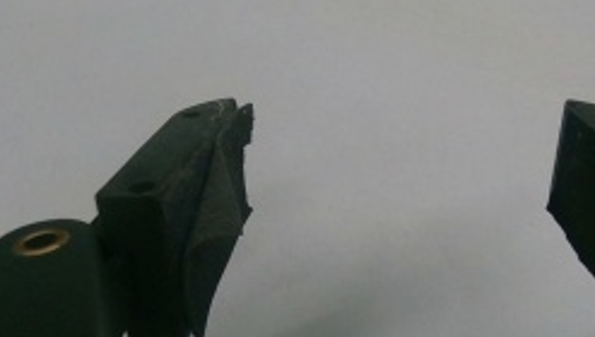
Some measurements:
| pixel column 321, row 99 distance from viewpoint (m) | 0.179 |
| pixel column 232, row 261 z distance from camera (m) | 0.138 |
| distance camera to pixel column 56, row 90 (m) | 0.174 |
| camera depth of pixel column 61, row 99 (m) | 0.172 |
